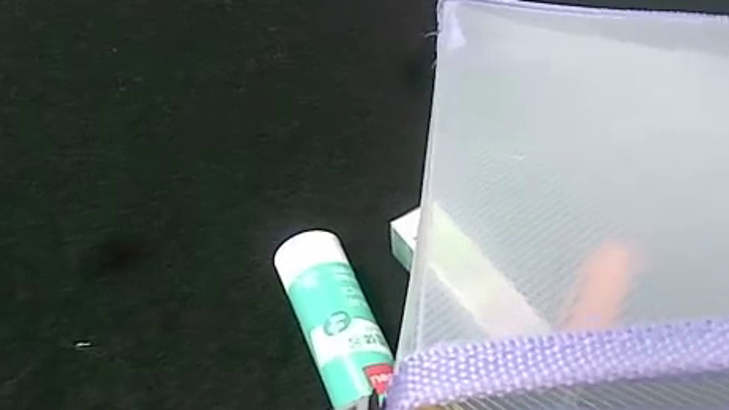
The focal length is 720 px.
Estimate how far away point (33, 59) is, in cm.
27.5
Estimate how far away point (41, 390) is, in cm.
20.1
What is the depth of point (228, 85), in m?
0.27
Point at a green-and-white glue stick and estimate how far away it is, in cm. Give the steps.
Pixel: (346, 342)
Endpoints: (302, 329), (366, 303)
Apparent span = √((366 − 302)² + (329 − 303)²) = 69 px
True span ≈ 1.9 cm
Distance = focal length × true span / apparent span = 720 × 1.9 / 69 = 19.8 cm
